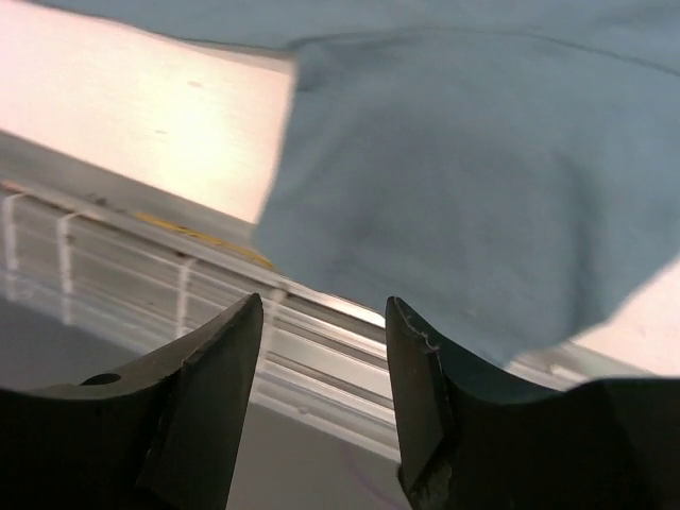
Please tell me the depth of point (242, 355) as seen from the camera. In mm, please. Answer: 122 mm
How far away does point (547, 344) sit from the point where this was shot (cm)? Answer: 23.6 cm
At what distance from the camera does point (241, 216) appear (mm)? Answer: 257 mm
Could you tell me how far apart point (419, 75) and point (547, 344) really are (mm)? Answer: 163 mm
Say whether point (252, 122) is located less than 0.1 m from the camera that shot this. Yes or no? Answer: no
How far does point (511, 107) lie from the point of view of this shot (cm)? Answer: 19.6 cm
